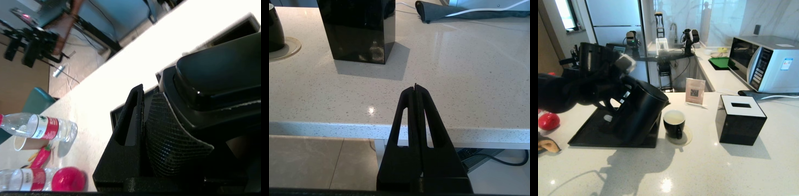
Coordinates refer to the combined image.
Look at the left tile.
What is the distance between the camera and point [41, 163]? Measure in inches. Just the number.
24.0

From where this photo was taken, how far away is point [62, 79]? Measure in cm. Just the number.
263.1

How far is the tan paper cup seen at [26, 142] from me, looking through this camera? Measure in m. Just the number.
0.573

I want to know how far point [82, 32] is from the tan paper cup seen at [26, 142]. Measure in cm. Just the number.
103.7

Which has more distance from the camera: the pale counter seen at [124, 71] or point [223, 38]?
pale counter seen at [124, 71]

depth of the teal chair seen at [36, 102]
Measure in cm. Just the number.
146.2

